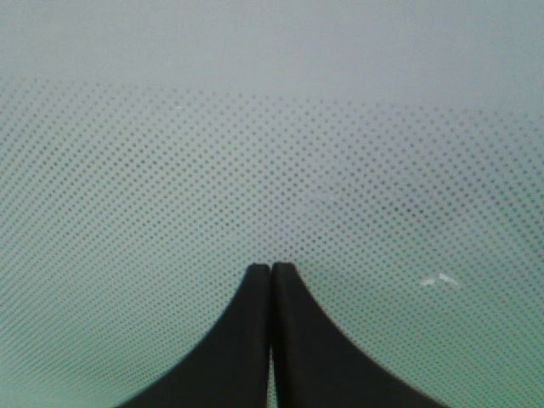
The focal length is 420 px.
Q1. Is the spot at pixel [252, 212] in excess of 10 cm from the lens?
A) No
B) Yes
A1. B

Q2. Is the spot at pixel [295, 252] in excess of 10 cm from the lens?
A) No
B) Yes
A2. B

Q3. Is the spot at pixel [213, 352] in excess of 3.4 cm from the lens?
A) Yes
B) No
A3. A

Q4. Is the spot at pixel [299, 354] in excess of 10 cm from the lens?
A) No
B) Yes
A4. A

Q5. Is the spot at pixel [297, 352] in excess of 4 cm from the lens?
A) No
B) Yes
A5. B

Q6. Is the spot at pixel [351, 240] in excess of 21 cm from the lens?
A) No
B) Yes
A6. A

